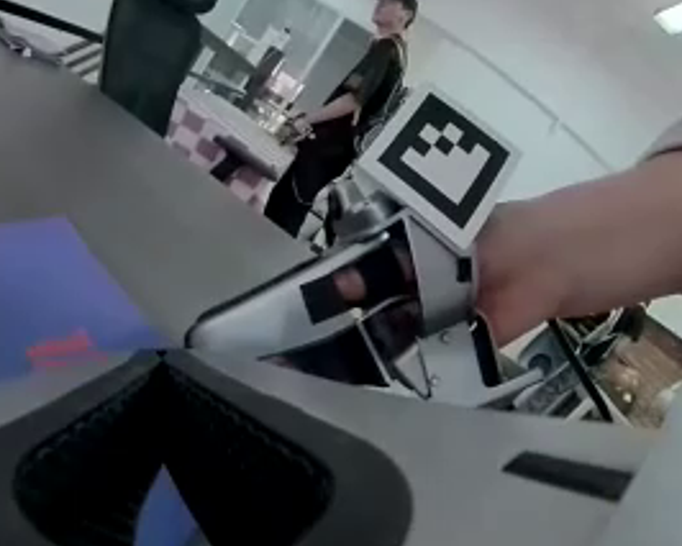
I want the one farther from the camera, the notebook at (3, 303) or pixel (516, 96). pixel (516, 96)
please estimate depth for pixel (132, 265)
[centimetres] 28.7
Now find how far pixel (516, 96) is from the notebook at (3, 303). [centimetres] 388.8
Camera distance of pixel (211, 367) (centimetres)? 10.3
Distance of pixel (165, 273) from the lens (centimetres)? 31.7
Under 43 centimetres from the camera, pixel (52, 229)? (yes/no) yes
